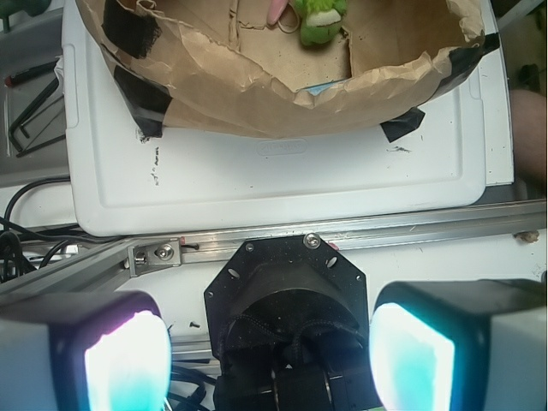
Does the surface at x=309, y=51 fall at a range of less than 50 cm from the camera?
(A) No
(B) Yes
B
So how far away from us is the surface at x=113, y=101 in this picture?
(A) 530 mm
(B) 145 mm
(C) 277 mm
C
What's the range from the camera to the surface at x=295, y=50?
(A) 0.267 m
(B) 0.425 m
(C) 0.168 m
A
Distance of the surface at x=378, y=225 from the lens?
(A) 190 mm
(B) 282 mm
B
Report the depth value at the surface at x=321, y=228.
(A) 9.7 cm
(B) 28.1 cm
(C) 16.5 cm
B
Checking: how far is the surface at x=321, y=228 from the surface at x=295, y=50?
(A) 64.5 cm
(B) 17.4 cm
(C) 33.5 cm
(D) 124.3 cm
B
